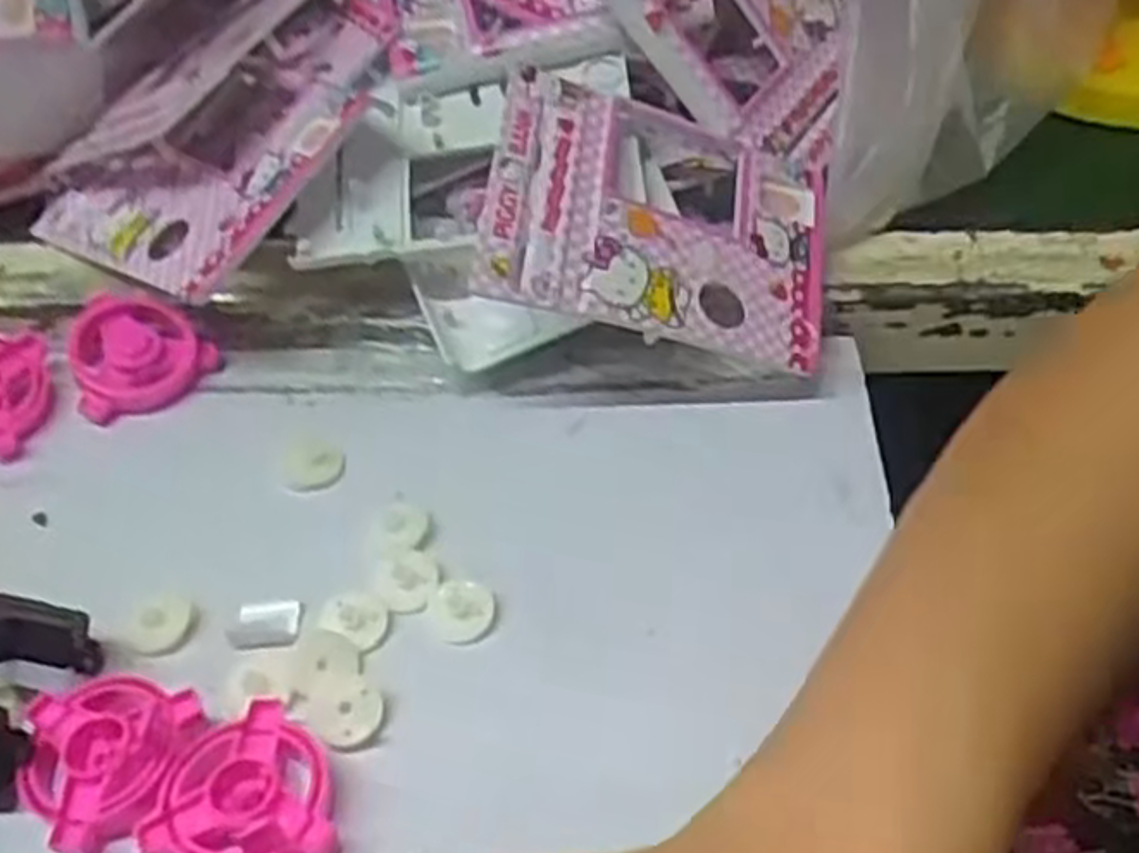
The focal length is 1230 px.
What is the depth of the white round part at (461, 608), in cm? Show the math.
Edges: (426, 612), (496, 612)
Real size ≈ 2.4 cm
Size in the image = 496 − 426 = 70 px
Distance = focal length × real size ÷ size in the image = 1230 × 2.4 ÷ 70 = 42.2 cm
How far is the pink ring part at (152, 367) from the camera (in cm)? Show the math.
Edges: (67, 359), (220, 359)
Real size ≈ 6.2 cm
Size in the image = 220 − 67 = 153 px
Distance = focal length × real size ÷ size in the image = 1230 × 6.2 ÷ 153 = 49.8 cm
